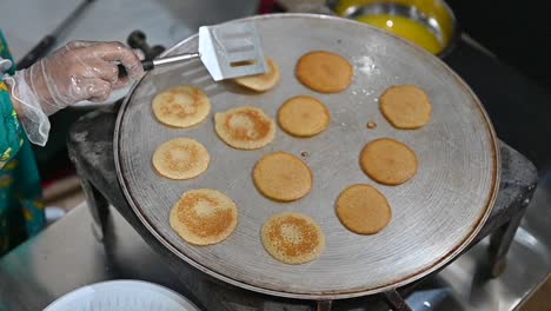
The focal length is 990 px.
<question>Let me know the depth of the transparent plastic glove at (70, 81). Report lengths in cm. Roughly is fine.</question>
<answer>117 cm</answer>
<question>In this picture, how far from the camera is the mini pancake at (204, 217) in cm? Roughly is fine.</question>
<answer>117 cm</answer>
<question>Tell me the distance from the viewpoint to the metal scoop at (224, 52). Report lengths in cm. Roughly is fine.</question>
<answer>130 cm</answer>
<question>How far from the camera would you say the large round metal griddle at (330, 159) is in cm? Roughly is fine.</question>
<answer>124 cm</answer>
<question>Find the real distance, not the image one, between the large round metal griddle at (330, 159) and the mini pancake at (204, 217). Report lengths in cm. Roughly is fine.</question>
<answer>18 cm</answer>
